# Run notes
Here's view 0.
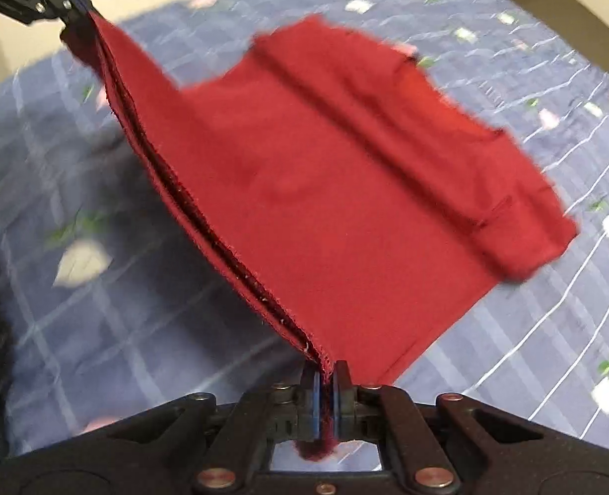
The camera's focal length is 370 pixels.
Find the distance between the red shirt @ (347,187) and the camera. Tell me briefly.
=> It's about 14.7 in away.
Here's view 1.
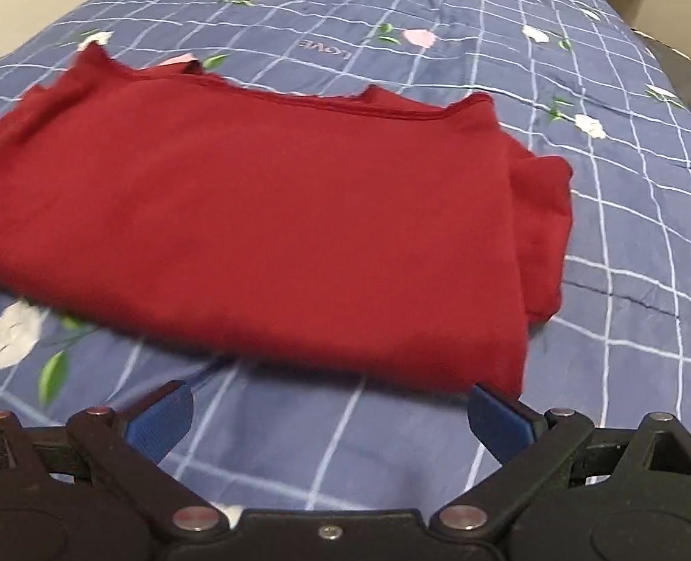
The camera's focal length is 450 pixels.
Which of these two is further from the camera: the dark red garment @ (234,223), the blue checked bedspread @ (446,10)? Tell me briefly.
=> The blue checked bedspread, by depth.
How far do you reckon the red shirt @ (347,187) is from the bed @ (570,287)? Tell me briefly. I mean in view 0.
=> My estimate is 11.7 in.
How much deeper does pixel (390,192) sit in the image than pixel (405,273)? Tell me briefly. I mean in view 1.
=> 1.7 in, approximately.
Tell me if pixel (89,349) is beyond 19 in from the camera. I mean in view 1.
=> no
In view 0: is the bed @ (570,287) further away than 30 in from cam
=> no
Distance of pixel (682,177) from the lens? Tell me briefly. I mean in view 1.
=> The camera is 14.7 in from pixel (682,177).
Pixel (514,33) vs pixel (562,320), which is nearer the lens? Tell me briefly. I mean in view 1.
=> Pixel (562,320) is in front.
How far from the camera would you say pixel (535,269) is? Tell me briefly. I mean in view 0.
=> Maybe 13.6 in.
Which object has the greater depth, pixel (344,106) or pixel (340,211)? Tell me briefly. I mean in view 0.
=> Pixel (344,106) is more distant.
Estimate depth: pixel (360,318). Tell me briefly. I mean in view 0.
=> Depth: 12.0 in.
